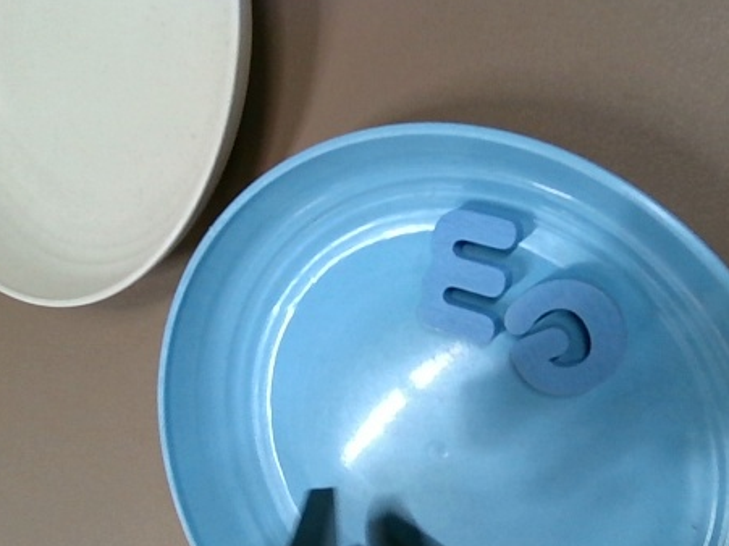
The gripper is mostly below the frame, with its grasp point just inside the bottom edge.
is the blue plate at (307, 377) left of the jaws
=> yes
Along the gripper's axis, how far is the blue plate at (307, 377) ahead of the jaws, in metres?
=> It's 0.051 metres.
